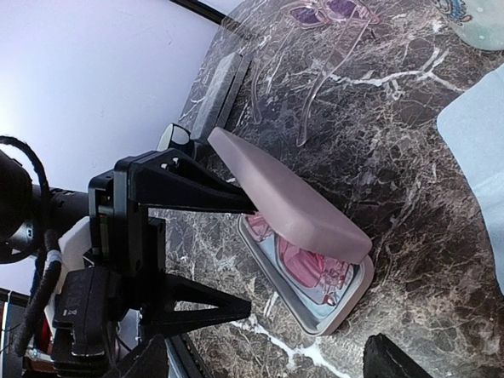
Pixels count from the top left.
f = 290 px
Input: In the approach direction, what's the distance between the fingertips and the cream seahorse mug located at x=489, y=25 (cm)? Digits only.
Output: 8.3
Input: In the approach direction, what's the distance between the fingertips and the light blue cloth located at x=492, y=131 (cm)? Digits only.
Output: 7.2
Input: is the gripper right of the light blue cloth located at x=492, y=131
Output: No
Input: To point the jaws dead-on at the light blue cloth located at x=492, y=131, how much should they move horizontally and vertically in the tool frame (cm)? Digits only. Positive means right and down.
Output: [12.9, -7.0]
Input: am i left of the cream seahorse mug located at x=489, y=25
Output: Yes
